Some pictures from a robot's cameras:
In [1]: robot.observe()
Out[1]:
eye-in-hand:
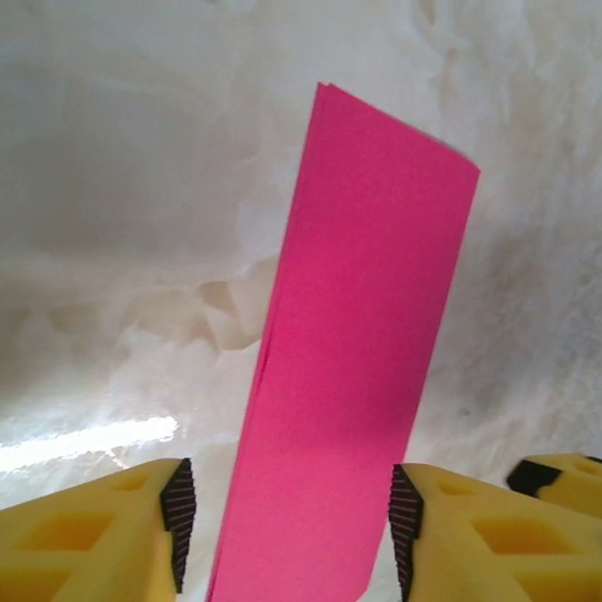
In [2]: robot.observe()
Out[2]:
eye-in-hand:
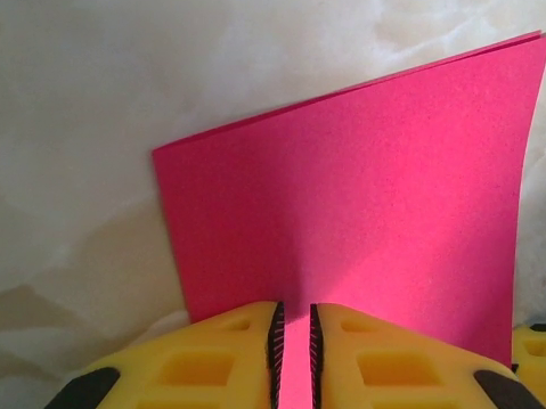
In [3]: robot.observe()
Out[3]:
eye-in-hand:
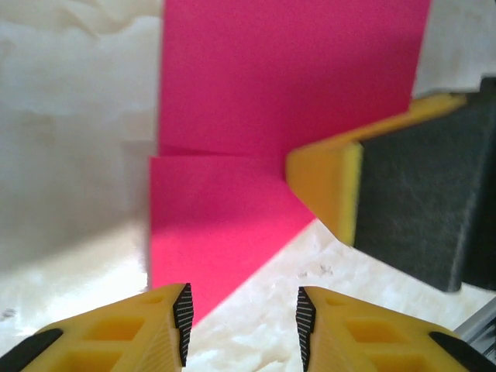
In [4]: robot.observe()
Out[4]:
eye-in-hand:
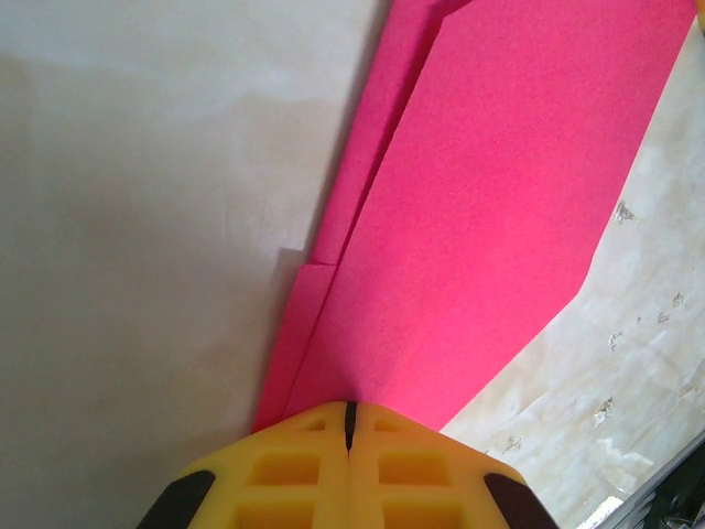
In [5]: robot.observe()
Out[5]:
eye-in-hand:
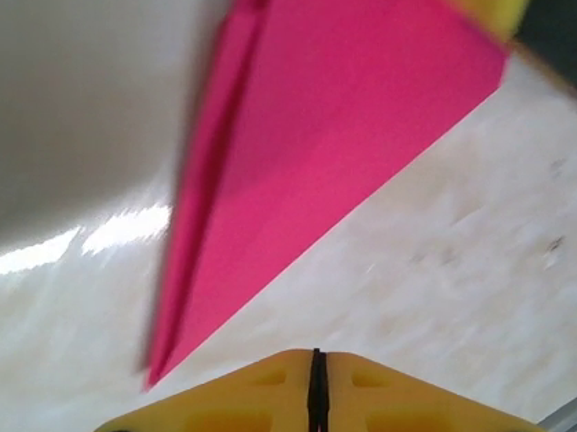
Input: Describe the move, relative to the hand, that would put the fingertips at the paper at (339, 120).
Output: 0.005 m to the right; 0.024 m up; 0.064 m forward
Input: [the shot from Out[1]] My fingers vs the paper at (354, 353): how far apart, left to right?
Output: 0.022 m to the right
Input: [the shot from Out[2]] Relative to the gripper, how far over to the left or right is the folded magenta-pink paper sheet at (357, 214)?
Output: 0.013 m to the right
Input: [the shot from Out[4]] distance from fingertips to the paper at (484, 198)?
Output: 0.057 m
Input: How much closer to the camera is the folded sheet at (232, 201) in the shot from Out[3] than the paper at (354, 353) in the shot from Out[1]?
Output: 0.036 m
